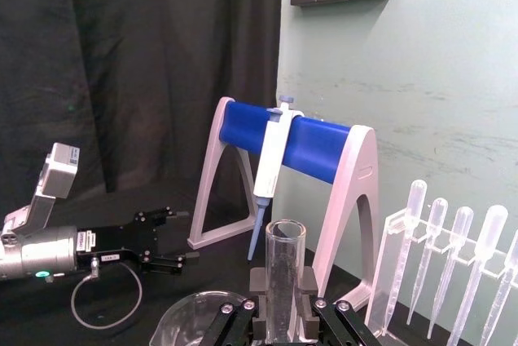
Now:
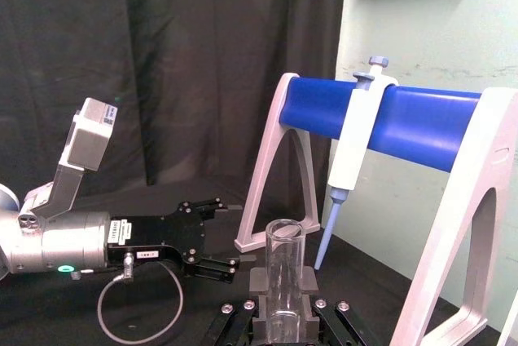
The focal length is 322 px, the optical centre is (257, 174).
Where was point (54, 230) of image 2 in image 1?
[31, 244]
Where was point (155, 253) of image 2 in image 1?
[117, 256]
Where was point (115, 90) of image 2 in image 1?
[70, 109]
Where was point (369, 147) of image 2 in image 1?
[283, 163]
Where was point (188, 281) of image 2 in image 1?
[145, 276]
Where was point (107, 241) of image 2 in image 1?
[75, 249]
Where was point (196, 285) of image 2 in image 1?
[152, 279]
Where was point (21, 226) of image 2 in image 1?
[3, 243]
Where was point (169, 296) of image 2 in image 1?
[130, 289]
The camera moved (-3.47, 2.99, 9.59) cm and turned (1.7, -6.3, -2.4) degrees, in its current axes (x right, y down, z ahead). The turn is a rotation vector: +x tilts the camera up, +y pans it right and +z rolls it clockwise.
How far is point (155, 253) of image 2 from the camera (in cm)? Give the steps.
In image 1: (117, 256)
Lens distortion: small
With the camera's turn undone = (117, 256) rotated by (-1.7, 6.3, 2.4) degrees = (153, 258)
Disparity in y = 258 − 253 = 5 px, too small to triangulate
Depth by eye ≈ 33.0 cm
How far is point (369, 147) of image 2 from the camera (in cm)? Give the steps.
In image 1: (283, 163)
Lens distortion: small
With the camera's turn undone = (283, 163) rotated by (-1.7, 6.3, 2.4) degrees = (319, 174)
Disparity in x = 319 − 369 = -50 px
Pixels from centre = 319 − 257 = 62 px
Depth = (focal length × move right − pixels from centre × move ahead) / disparity = (322 × (-3.47) − 62 × 9.59) / (-50) = (-1117.34 − 594.58) / (-50) = -1711.92 / (-50) = 34.2 cm
